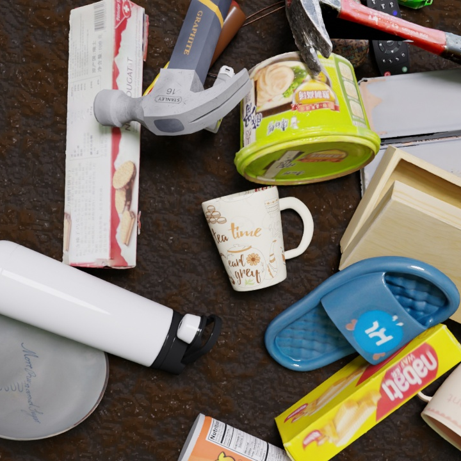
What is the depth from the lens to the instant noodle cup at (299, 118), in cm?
59.5
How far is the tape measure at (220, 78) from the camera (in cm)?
62.4
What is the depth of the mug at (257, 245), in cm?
63.0
